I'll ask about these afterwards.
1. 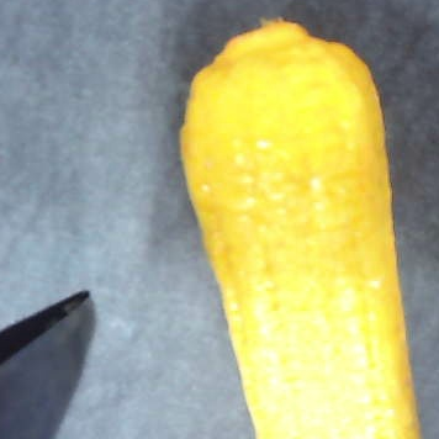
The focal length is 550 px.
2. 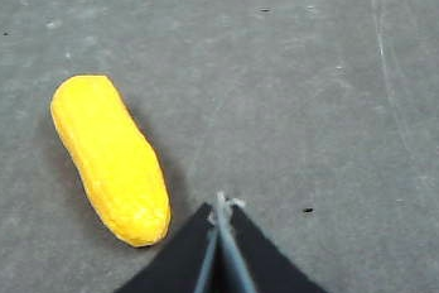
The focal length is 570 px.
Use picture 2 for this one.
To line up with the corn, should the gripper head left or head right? left
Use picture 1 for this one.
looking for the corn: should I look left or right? right
